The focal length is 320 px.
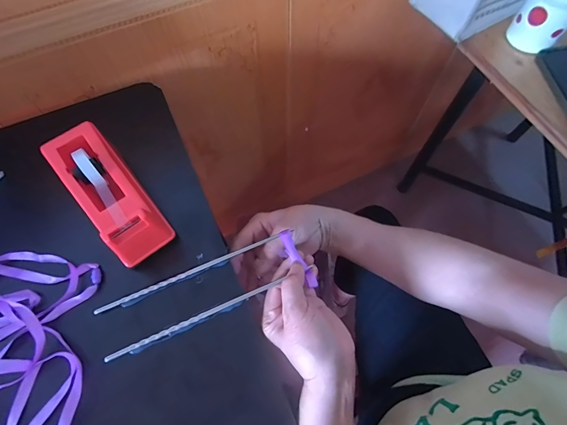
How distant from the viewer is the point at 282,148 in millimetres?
848

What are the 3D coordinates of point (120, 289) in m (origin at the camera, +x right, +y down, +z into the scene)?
(-0.174, 0.083, 0.344)

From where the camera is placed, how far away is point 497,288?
32.7 centimetres

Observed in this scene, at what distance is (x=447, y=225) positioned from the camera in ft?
4.500

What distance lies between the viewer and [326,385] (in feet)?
0.937

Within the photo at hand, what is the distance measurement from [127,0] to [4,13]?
13.0 centimetres

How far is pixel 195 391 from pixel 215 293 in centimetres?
9.1

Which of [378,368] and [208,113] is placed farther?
[208,113]

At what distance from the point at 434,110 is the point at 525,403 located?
940 millimetres

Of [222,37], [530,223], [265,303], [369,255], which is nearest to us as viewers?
[265,303]

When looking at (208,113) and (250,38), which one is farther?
(208,113)

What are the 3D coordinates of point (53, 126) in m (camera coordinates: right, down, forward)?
(-0.335, -0.126, 0.470)

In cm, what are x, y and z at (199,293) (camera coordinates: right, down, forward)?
(-8.9, 8.6, 34.3)

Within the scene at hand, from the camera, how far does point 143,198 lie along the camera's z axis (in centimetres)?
34.0

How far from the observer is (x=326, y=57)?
2.021ft

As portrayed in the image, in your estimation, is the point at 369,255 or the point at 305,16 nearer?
the point at 369,255

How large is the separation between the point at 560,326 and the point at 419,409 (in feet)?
0.482

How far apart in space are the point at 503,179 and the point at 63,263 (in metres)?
1.596

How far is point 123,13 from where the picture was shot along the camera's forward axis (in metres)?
0.409

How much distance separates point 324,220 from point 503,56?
1.301ft

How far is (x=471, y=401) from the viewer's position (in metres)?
0.270

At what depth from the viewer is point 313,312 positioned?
305mm

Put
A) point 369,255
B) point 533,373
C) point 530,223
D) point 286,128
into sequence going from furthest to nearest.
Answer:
point 530,223, point 286,128, point 369,255, point 533,373
